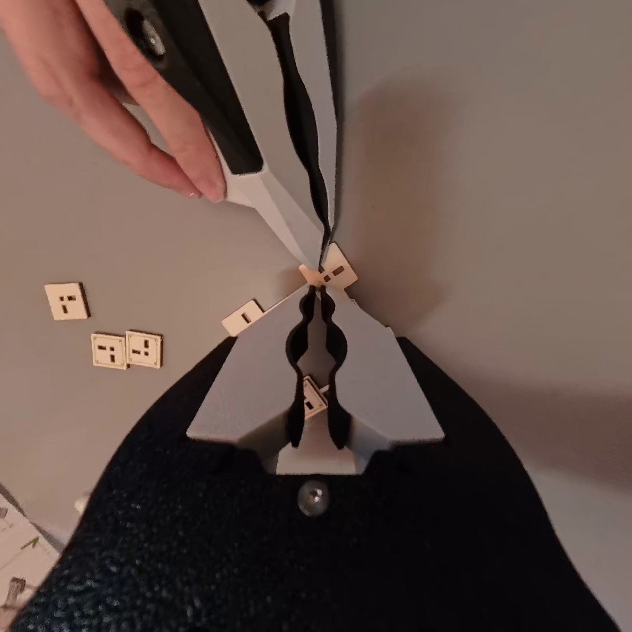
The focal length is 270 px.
Is it the surface at (134,447) or the surface at (543,489) that's farther from the camera?
Answer:
The farther one is the surface at (543,489).
Which has the lower depth value, the surface at (557,125) or the surface at (585,340)?
Answer:
The surface at (557,125), it seems.
How much more distant than the surface at (100,70) is the surface at (315,419)?
Answer:
The surface at (315,419) is 9 cm farther back.
